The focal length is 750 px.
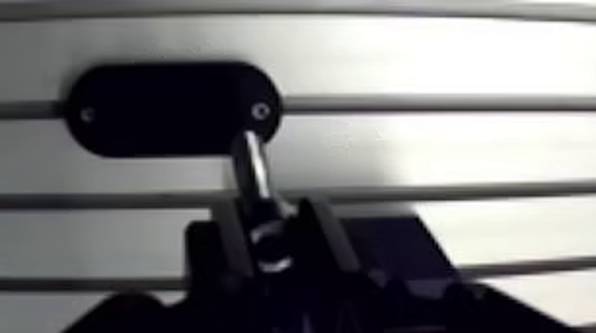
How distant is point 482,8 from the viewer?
377 millimetres

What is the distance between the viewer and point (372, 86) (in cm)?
37.7

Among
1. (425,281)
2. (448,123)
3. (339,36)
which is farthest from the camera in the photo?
(448,123)

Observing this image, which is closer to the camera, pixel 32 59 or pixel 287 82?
pixel 32 59

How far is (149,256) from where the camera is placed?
389 mm

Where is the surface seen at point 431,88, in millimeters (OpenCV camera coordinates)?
(70, -40, 382)

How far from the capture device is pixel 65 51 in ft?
1.131

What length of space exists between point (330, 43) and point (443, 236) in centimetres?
12.9

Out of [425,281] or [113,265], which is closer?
[425,281]

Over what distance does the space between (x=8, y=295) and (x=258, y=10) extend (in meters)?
0.204

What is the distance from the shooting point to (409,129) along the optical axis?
1.275 ft

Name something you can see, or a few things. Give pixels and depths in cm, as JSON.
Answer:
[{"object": "black holder", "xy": [174, 108], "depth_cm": 35.2}]

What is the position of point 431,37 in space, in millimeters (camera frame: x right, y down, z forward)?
(69, -64, 373)

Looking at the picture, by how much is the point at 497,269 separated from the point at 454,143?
0.091 meters

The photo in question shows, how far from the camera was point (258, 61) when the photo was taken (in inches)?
14.27

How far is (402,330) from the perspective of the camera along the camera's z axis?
0.119 metres

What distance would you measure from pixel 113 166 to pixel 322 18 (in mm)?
128

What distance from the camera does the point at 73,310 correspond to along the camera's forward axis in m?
0.395
